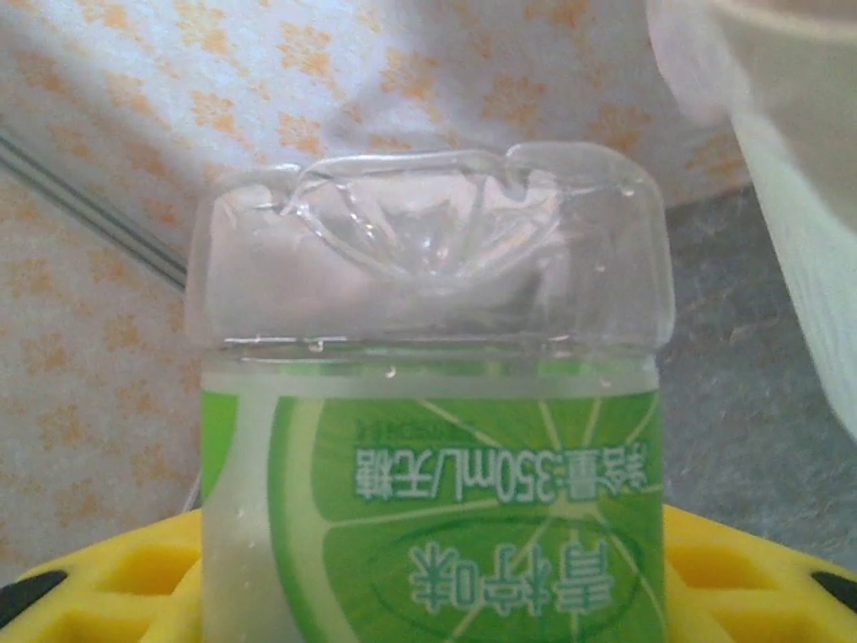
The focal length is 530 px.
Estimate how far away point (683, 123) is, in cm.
43.7
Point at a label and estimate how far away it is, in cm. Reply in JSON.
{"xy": [445, 521], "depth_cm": 5.3}
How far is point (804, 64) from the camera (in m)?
0.120
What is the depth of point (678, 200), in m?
0.496
